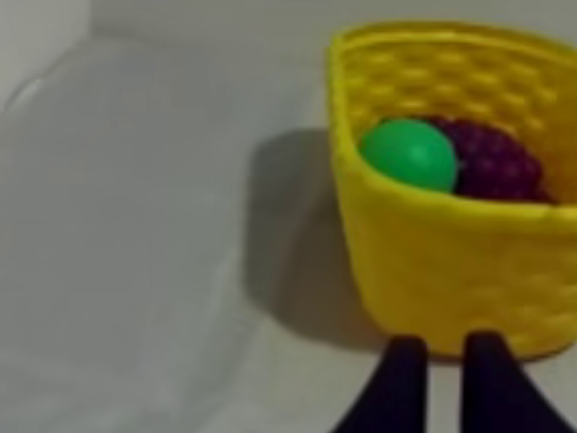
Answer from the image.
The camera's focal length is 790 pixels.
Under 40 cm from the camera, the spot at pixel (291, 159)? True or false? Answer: False.
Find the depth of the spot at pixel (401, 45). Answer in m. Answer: It's roughly 0.537 m from the lens.
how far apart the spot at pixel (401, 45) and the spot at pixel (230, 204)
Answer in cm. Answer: About 16.1 cm apart.
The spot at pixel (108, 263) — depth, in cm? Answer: Roughly 48.6 cm.
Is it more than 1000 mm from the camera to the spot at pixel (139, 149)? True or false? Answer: False.
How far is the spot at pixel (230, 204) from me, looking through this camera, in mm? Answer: 539 mm.
